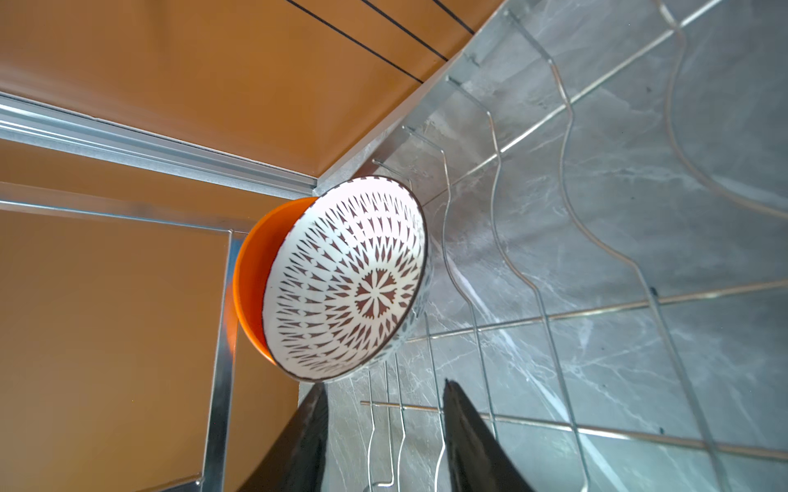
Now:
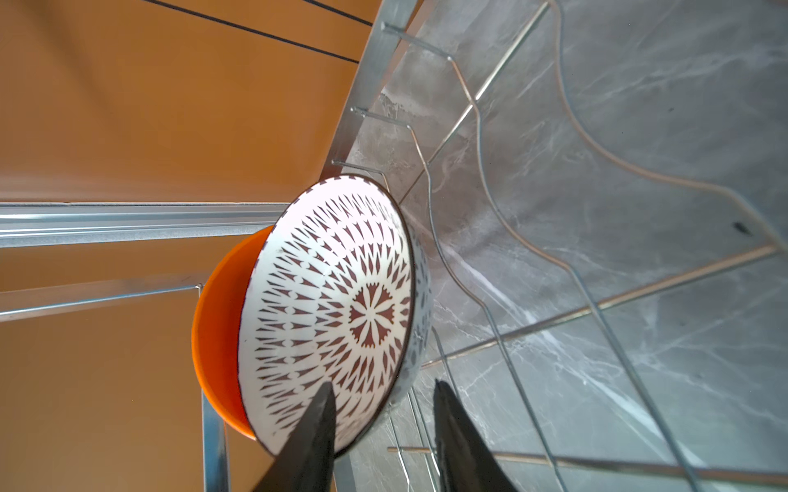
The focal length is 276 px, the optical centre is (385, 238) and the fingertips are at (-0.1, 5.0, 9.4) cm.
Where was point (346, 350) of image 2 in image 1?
[349, 317]
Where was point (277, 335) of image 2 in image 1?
[295, 290]
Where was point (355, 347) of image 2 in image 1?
[357, 316]
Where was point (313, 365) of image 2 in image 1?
[320, 321]
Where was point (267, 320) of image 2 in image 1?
[290, 276]
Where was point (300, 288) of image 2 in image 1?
[320, 258]
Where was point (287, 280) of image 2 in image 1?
[312, 249]
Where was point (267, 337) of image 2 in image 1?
[288, 289]
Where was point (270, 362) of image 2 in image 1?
[287, 309]
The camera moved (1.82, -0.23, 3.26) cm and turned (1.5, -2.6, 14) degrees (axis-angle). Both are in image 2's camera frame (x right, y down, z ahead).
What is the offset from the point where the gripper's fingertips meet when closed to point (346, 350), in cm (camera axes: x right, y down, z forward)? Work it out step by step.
Same point in image 1: (349, 317)
Lens distortion: small
Without the rotation = (349, 317) rotated by (-1.5, 2.6, -14) degrees = (382, 329)
Parallax in x = 382 - 346 = 36 px
Pixels from centre = 382 - 385 = -3 px
Depth = (focal length * move right - pixels from centre * move ahead) / parallax = (276 * 1.82 - (-3) * 3.26) / 36 = (502.32 - (-9.78)) / 36 = 512.1 / 36 = 14.2 cm
Right of the camera ≈ -2.0 cm
Down from the camera ≈ 5.4 cm
From the fingertips = (right, down, depth) - fingertips = (-2.0, 5.4, 14.2) - (-0.1, 5.0, 9.4) = (-1.9, 0.4, 4.8) cm
Between the fingers? no
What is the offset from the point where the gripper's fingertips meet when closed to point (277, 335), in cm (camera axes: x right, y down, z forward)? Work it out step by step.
Same point in image 1: (295, 290)
Lens distortion: small
Without the rotation = (295, 290) rotated by (-1.5, 2.6, -14) degrees = (324, 315)
Parallax in x = 324 - 277 = 47 px
Pixels from centre = 324 - 385 = -61 px
Depth = (focal length * move right - pixels from centre * move ahead) / parallax = (276 * 1.82 - (-61) * 3.26) / 47 = (502.32 - (-198.86)) / 47 = 701.18 / 47 = 14.9 cm
Right of the camera ≈ -5.8 cm
Down from the camera ≈ 4.9 cm
From the fingertips = (right, down, depth) - fingertips = (-5.8, 4.9, 14.9) - (-0.1, 5.0, 9.4) = (-5.7, -0.1, 5.5) cm
Between the fingers? no
